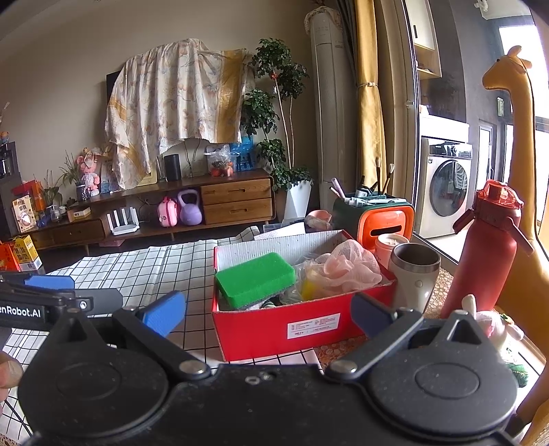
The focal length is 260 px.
**What's the depth to the spot at pixel <383, 233>?**
0.570 m

**Depth of the red box located at <261, 329> from the viewer?**
0.326 m

**Tell me the depth offset from the spot at pixel <363, 277> to the spot at pixel <455, 178>.**
1.258 m

**The spot at pixel <327, 204> or the spot at pixel <364, 169>, which one's closer?**
The spot at pixel <364, 169>

**Estimate depth: the spot at pixel <182, 105>.**
1.618 m

**From this vantage point, how far off is the spot at pixel <231, 413>?**
0.045 m

